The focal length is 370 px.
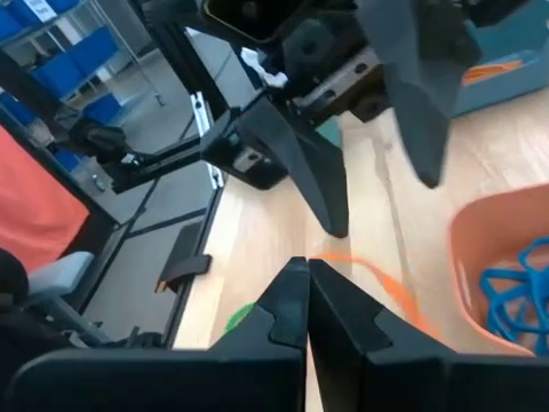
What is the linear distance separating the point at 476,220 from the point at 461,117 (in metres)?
0.204

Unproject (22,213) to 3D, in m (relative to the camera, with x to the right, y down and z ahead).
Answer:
(-1.286, 0.038, 1.871)

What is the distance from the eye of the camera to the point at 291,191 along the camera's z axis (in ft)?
1.481

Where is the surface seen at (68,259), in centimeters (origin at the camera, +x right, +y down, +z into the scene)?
(-41.3, 10.6, 73.5)

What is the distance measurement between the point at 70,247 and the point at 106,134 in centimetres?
167.1

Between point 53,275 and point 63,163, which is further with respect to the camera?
point 63,163

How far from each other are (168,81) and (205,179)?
2.702 meters

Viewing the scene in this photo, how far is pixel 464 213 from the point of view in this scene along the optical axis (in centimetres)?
23.7

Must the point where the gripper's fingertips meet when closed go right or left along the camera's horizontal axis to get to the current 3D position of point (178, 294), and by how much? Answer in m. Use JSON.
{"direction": "left", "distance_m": 0.116}

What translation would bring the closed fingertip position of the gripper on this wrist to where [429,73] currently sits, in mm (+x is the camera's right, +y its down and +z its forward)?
(50, -70, 34)

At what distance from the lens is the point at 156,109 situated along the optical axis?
3.953 meters

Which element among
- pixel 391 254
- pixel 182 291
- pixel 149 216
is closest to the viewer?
pixel 391 254

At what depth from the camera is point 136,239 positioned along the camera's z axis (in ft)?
7.428

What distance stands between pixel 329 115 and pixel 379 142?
0.260 m

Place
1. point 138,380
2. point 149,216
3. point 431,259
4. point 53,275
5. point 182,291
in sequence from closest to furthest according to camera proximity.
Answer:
point 138,380 → point 431,259 → point 182,291 → point 53,275 → point 149,216

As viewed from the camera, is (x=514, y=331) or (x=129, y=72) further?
(x=129, y=72)

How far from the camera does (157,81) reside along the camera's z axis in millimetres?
4751

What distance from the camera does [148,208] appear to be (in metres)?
2.516

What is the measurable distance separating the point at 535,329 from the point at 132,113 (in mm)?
4588

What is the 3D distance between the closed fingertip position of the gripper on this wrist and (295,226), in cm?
29.1

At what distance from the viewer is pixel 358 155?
44.0 centimetres

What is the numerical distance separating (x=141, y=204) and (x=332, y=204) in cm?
264.7

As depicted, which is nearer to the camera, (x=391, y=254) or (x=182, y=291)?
(x=391, y=254)

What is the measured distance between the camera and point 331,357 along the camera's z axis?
3.18 inches

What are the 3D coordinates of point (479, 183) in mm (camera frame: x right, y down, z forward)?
(180, -20, 323)

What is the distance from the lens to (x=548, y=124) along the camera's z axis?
334 millimetres

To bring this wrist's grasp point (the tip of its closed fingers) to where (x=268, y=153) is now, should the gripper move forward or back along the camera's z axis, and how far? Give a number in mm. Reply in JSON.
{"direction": "forward", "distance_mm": 82}
